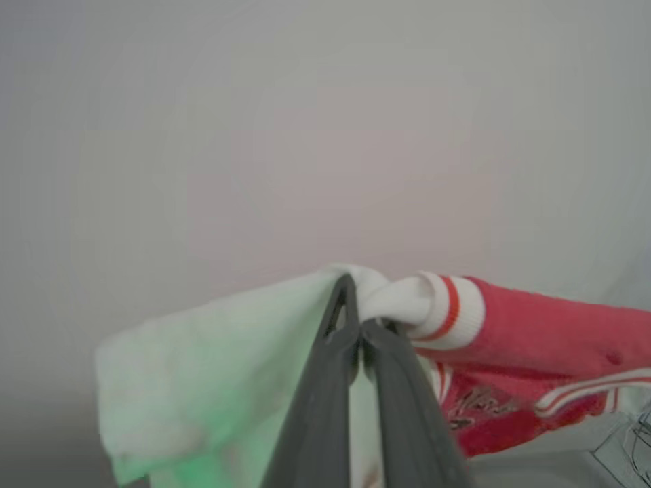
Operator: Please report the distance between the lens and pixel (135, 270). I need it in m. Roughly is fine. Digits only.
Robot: 0.26
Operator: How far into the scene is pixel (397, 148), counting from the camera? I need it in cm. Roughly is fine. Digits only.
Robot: 27
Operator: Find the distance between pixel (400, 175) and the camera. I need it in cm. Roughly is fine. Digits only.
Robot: 28
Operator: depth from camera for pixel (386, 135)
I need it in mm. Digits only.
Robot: 264
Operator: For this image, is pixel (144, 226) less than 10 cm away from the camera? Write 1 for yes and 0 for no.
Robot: 0
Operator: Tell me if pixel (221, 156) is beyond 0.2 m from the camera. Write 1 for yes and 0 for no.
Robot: 1
